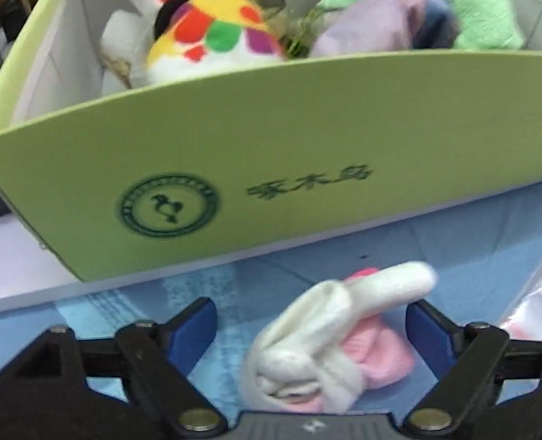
> Between the green cardboard box at (x=305, y=154) and the green towel at (x=479, y=7), which is nearer the lens?
The green cardboard box sits closer.
> If you measured straight from the green towel at (x=479, y=7) to the green cardboard box at (x=305, y=154) with a ruler, what would you get? No need to be exact.
About 0.13 meters apart.
> Which of the spot at (x=236, y=361) and the spot at (x=326, y=404) is the camera farther from?
The spot at (x=236, y=361).
> Tell me whether the spot at (x=264, y=299) is closer to the camera than the spot at (x=378, y=438). Answer yes or no.
no
> Tell me the distance between the camera and the spot at (x=388, y=126). No need to be exact.
Its depth is about 0.12 meters.
> Which would the camera see as farther away: the spot at (x=48, y=297) or the spot at (x=536, y=348)?
The farther one is the spot at (x=48, y=297).
